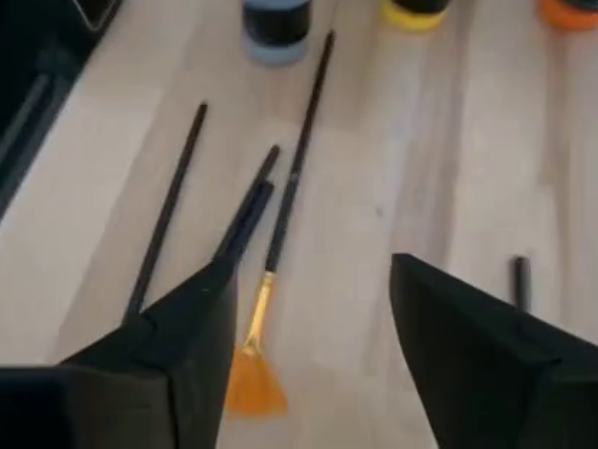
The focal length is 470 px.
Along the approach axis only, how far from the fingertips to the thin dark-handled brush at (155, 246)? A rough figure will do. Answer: 3 inches.
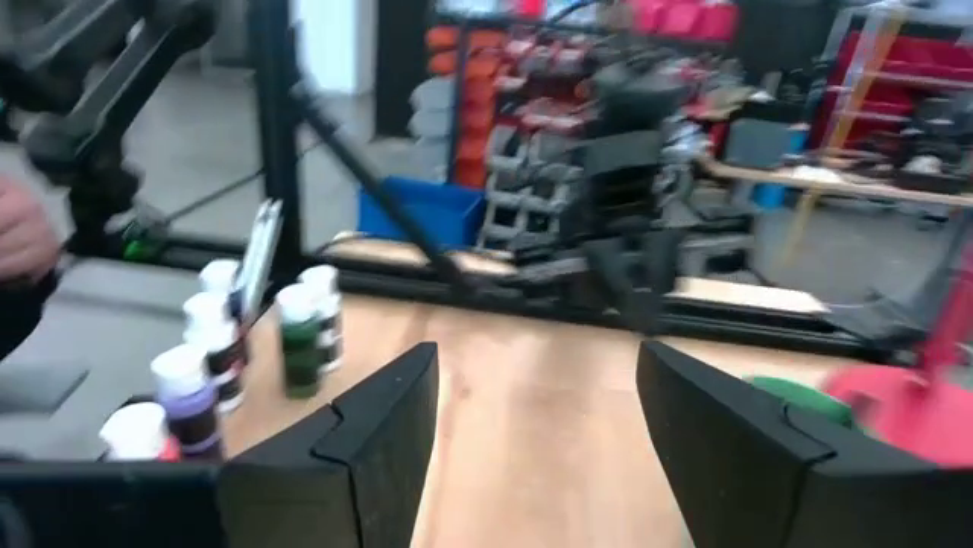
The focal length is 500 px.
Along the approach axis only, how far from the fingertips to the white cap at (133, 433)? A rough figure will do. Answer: 5 inches.
